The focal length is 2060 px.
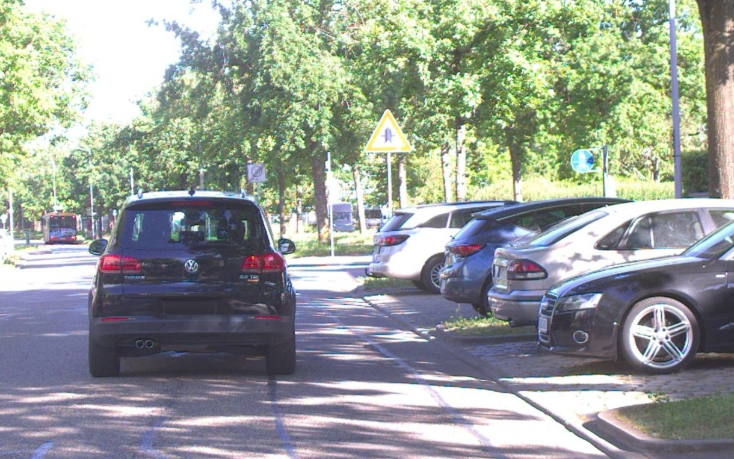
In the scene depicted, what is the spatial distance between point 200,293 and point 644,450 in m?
5.36

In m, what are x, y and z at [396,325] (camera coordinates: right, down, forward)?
(0.37, 1.20, 26.02)

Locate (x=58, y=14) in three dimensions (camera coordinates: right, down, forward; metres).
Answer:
(-10.08, -6.97, 66.95)

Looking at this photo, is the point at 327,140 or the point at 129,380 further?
the point at 327,140

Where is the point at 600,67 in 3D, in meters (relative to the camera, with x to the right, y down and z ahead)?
(6.35, -4.36, 56.31)

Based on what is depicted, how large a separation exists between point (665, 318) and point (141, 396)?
4.46 m

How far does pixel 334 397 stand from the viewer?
16448 mm

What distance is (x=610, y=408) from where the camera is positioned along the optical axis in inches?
598

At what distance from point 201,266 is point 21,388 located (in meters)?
1.93

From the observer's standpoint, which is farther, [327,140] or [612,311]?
[327,140]

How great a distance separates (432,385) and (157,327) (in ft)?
7.73

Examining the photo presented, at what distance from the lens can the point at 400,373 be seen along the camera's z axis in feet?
61.3

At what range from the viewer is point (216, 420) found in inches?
574

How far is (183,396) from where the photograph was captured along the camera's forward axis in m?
16.6

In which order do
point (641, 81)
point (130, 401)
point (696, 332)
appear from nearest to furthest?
point (130, 401), point (696, 332), point (641, 81)

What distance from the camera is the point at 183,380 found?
58.9 feet

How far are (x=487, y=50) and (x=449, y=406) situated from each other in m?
23.2

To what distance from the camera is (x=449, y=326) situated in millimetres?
25297

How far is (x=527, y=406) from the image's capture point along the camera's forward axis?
1580 centimetres

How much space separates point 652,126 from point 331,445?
148ft

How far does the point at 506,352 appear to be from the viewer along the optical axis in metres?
20.9

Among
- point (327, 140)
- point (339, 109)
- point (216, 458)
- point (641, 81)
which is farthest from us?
point (327, 140)

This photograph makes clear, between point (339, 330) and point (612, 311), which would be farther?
point (339, 330)
